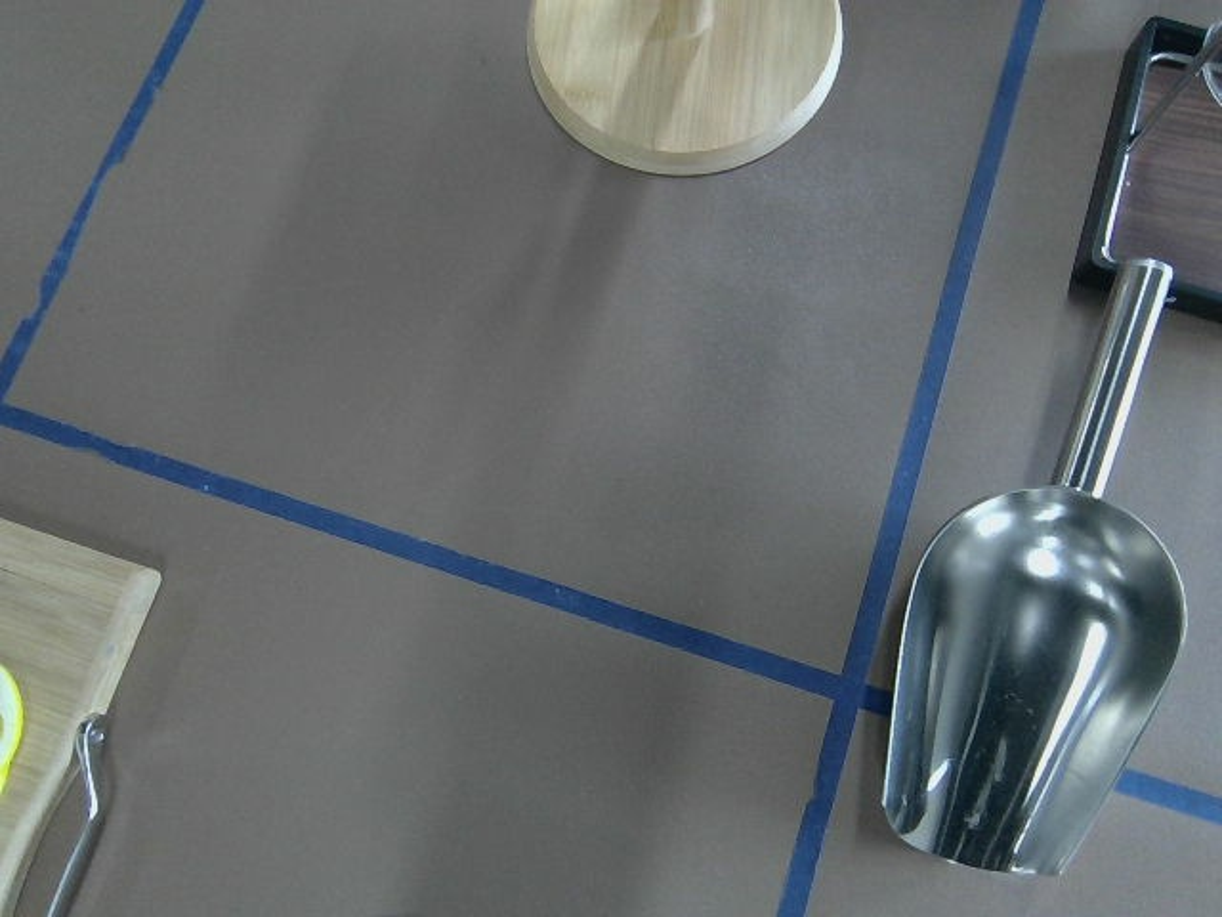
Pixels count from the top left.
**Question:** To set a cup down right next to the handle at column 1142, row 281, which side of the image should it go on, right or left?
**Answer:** right

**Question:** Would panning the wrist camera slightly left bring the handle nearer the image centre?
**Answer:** no

